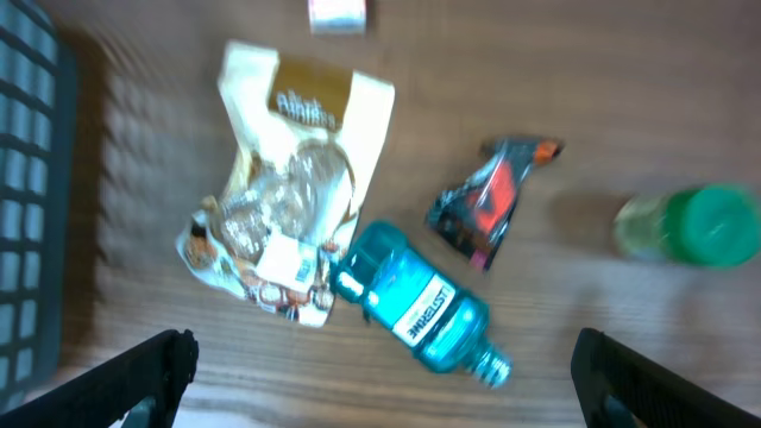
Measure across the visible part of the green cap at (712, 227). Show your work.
Physical size: about 6.2 cm
Opposite edges: (712, 186), (712, 265)
Size in the image = 265 - 186 = 79 px
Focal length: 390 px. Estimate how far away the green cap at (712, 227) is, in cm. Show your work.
Distance = focal length * physical size / size in the image = 390 * 6.2 / 79 = 30.6 cm
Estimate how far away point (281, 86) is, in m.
0.331
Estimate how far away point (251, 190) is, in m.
0.333
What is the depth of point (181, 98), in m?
0.364
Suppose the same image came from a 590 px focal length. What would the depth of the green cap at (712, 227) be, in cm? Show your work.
Distance = focal length * physical size / size in the image = 590 * 6.2 / 79 = 46.3 cm
